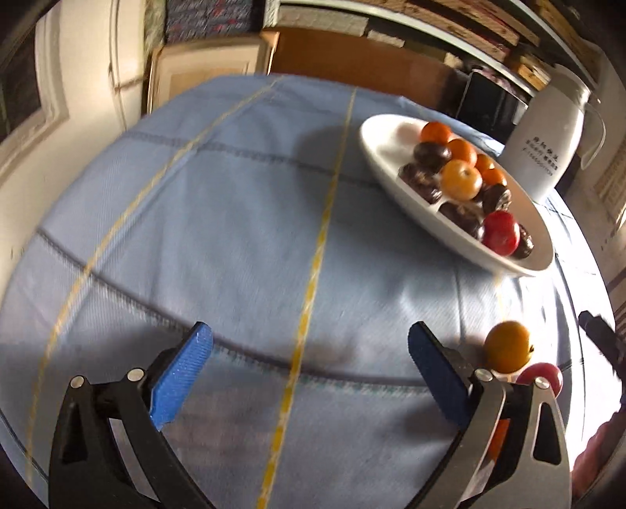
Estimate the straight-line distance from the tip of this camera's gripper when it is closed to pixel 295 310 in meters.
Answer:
0.010

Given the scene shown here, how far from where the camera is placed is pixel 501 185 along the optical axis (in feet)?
0.595

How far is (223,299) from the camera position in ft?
0.420

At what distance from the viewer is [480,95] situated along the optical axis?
0.696 metres

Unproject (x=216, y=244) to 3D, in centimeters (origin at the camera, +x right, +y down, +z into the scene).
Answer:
(-6.1, -0.9, 14.9)

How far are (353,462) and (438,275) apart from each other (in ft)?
0.447

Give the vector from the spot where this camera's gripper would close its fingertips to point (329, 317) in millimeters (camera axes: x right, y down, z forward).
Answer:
(11, -2, 1)

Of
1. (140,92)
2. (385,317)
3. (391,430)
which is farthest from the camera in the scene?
(140,92)

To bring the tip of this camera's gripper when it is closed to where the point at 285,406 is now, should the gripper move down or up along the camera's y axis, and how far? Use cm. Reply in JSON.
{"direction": "down", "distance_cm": 3.7}

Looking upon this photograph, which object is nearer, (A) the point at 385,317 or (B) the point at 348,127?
(A) the point at 385,317

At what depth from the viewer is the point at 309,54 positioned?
2.557 feet

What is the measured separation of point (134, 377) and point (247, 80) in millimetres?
523

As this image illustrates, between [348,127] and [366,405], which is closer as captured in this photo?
[366,405]

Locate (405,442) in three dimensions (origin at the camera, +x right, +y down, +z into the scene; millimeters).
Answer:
(50, 97, 91)

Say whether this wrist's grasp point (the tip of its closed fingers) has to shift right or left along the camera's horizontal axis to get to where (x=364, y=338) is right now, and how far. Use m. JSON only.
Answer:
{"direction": "right", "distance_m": 0.031}

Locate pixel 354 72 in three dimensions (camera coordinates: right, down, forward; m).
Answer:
(0.198, -0.821, 0.823)

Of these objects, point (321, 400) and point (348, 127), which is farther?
point (348, 127)

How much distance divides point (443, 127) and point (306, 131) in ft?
0.581

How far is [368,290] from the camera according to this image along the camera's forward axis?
0.145 meters

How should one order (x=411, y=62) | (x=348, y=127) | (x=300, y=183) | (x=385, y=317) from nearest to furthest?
(x=385, y=317), (x=300, y=183), (x=348, y=127), (x=411, y=62)

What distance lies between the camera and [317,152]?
0.230m

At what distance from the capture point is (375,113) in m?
0.348

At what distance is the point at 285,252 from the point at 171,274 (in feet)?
0.242

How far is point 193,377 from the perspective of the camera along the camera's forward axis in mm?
86

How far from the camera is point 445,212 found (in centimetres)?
16.1

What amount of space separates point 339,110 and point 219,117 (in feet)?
0.599

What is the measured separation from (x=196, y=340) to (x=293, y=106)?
0.341 metres
